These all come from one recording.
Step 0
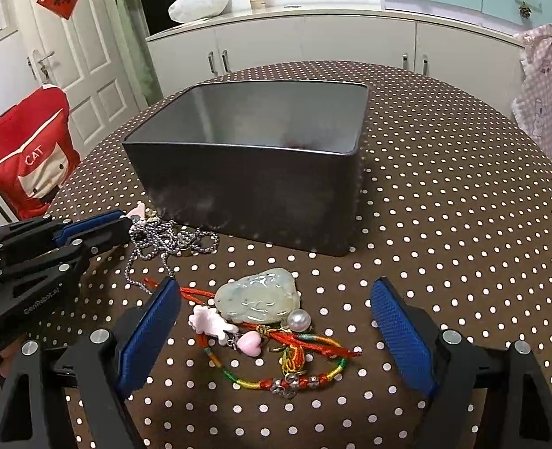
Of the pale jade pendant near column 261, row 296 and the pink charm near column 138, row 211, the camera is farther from the pink charm.
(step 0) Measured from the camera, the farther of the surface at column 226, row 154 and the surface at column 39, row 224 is the surface at column 39, row 224.
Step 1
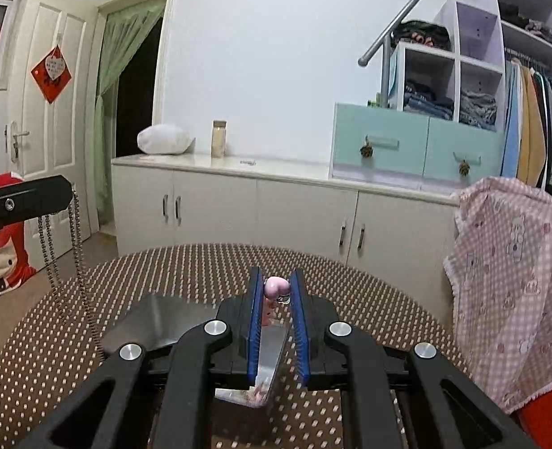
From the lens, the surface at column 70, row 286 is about 32.8 centimeters away.
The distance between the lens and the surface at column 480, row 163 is 85.6 centimeters.
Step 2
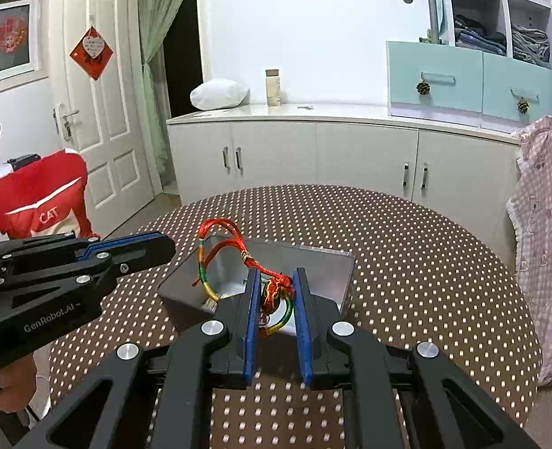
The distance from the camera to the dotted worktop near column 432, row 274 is 28.0 centimeters.
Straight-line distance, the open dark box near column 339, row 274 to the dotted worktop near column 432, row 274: 15.1 centimeters.
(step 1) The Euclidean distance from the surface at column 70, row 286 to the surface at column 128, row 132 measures 219.0 centimeters.
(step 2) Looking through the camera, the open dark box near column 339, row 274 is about 21.0 centimeters away.
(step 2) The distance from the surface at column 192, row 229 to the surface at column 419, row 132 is 78.6 centimeters.
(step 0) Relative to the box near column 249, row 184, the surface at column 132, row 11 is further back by 144.1 centimeters.
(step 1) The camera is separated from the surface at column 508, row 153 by 77.5 centimeters.
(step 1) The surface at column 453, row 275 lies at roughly 88.4 centimeters from the camera.
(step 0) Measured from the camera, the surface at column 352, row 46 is 75.7 centimeters away.
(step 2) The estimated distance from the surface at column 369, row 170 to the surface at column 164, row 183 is 204.4 centimeters.
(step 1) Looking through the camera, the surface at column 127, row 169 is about 114.0 centimeters away.
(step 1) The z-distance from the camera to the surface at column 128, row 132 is 207.7 centimeters.
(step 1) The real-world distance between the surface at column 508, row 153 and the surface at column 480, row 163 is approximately 14.0 centimeters.
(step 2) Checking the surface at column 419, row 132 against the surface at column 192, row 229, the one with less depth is the surface at column 192, row 229.
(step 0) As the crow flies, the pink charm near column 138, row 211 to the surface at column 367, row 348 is 18.6 centimeters.
